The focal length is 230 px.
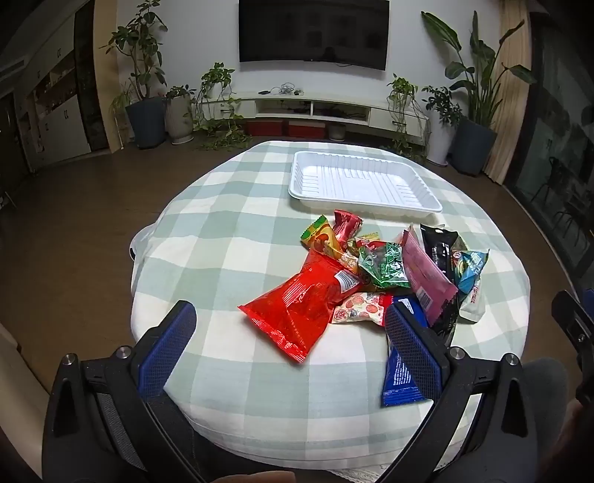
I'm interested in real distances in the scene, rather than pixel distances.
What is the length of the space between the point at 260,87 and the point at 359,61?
1084 mm

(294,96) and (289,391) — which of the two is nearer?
(289,391)

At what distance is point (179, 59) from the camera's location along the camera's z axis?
1.746 m

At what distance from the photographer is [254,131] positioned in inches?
85.66

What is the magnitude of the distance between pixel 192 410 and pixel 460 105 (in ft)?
9.406

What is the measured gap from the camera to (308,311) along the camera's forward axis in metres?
0.216

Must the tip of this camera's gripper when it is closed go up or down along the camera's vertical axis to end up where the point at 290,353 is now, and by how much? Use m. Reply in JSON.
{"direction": "down", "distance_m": 0.067}

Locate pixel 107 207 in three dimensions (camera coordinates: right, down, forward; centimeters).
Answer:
(-145.8, -25.3, 138.8)

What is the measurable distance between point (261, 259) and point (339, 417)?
219mm

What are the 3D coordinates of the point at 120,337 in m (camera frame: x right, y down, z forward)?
(-0.730, 0.425, 0.717)

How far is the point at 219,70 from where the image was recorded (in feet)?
5.720

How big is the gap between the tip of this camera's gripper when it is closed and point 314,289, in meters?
0.096

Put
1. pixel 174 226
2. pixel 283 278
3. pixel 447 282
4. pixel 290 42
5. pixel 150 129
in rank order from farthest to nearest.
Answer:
pixel 150 129
pixel 290 42
pixel 174 226
pixel 283 278
pixel 447 282

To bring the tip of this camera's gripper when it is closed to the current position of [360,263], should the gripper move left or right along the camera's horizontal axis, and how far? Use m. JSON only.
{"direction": "right", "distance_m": 0.078}

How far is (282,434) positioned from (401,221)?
37.9cm

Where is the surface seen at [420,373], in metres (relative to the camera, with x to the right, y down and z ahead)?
(0.051, 0.053, 0.068)

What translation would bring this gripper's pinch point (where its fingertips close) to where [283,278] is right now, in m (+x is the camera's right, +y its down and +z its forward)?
(-0.009, 0.015, 0.157)

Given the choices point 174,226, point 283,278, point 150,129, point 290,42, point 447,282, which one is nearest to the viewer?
point 447,282

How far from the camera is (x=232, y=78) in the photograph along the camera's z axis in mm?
1974

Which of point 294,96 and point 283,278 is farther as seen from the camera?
point 294,96

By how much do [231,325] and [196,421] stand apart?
0.116 m

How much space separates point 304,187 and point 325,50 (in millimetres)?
2199

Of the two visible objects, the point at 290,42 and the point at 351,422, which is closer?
the point at 351,422

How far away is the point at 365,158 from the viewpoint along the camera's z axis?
0.524 m

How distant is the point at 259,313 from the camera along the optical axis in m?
0.215

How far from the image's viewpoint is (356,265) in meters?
0.262

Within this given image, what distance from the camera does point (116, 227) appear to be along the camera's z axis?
1218mm
